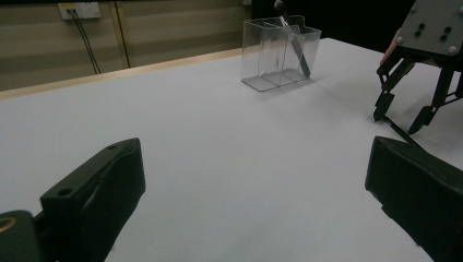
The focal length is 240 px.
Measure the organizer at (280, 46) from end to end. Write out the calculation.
True span ≈ 13.2 cm
Edge pixels: (242, 53), (316, 53)
Apparent span = 316 - 242 = 74 px
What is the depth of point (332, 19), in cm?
100.3
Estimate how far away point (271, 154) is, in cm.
26.5
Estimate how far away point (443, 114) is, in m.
0.36
